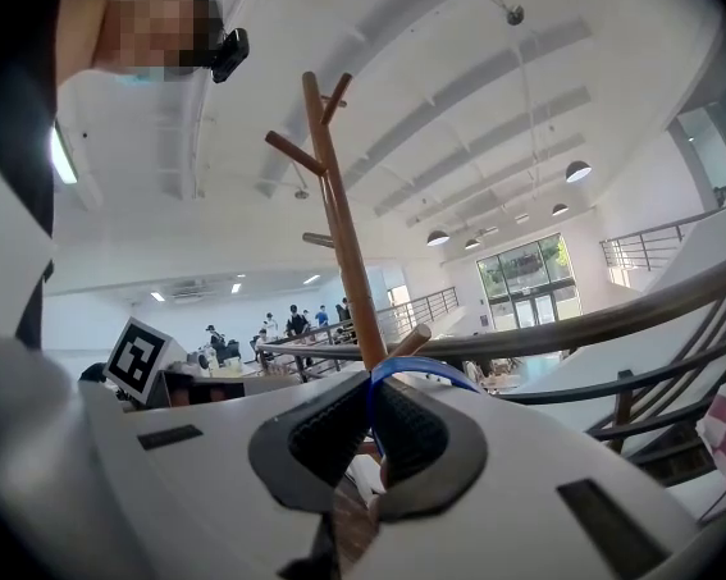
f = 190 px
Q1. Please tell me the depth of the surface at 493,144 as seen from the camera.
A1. approx. 2.68 m

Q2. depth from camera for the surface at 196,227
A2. approx. 2.44 m

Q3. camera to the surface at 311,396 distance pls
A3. approx. 0.08 m

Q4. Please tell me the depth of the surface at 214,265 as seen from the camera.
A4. approx. 2.61 m

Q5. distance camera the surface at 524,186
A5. approx. 3.75 m

